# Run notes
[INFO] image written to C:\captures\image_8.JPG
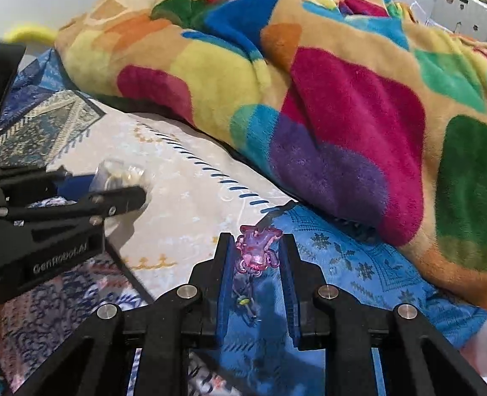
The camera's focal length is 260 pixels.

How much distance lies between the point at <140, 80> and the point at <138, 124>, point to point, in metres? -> About 0.076m, straight-line.
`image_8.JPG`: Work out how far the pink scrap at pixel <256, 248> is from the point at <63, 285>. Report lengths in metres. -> Roughly 0.153m.
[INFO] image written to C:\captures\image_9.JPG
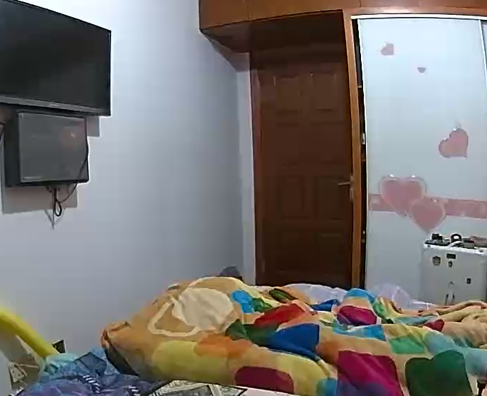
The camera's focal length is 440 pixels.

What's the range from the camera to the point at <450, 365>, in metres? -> Looks like 0.790m.
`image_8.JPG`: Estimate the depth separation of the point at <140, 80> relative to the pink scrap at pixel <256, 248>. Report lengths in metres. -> I'd say 0.150m.
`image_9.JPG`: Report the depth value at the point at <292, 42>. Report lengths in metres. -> It's roughly 3.196m from the lens.
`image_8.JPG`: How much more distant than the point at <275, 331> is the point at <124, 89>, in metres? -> 0.157m farther.
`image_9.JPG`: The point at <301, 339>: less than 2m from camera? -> yes
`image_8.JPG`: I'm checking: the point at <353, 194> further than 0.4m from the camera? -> no
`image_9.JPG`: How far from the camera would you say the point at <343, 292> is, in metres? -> Maybe 1.619m.
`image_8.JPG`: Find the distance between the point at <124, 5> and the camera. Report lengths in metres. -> Around 0.384m.
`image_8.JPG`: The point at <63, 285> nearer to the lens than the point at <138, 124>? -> yes
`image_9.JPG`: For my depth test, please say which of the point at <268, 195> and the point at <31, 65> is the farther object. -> I'd go with the point at <268, 195>.
